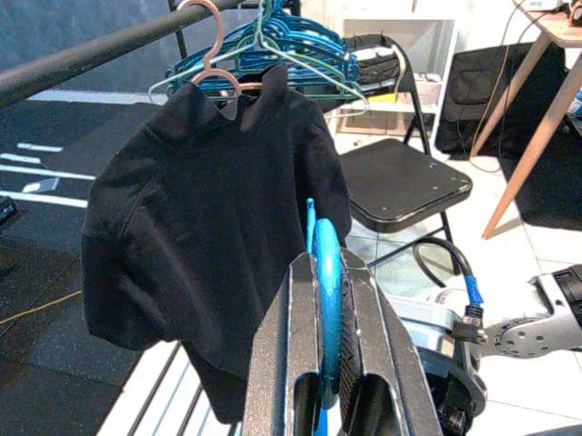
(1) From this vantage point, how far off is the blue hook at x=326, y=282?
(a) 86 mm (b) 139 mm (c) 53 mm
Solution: (a)
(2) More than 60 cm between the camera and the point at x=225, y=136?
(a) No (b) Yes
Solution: (a)
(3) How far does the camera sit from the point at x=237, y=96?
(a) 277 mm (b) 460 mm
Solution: (b)
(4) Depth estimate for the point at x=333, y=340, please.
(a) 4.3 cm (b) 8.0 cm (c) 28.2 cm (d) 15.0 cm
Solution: (b)
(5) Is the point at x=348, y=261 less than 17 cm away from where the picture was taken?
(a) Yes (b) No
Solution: (a)
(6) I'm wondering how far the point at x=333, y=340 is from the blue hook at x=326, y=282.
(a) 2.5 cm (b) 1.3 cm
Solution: (b)
